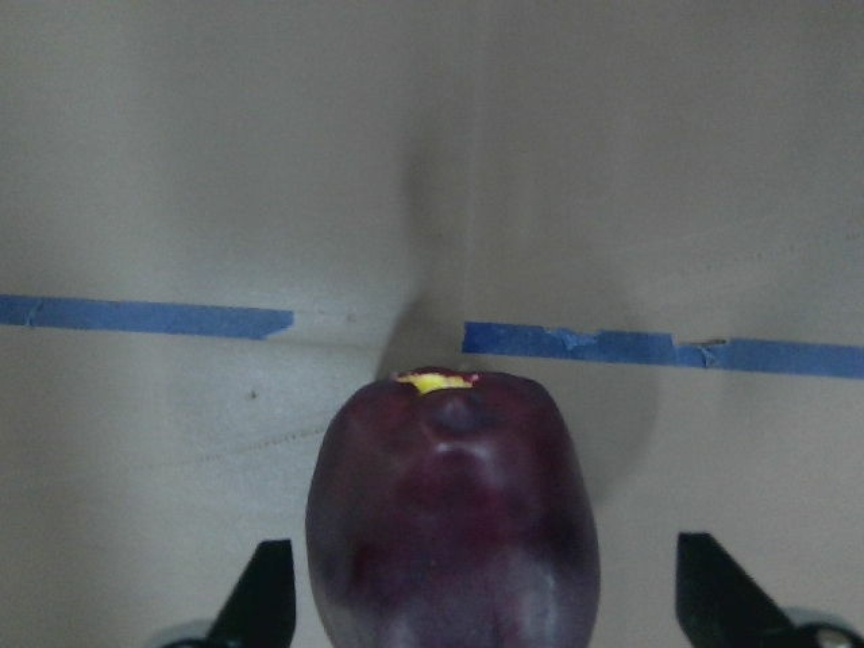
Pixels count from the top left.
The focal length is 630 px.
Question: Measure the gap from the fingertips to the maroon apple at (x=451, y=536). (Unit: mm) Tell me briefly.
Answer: Measured from the fingertips, the maroon apple at (x=451, y=536) is 28 millimetres away.

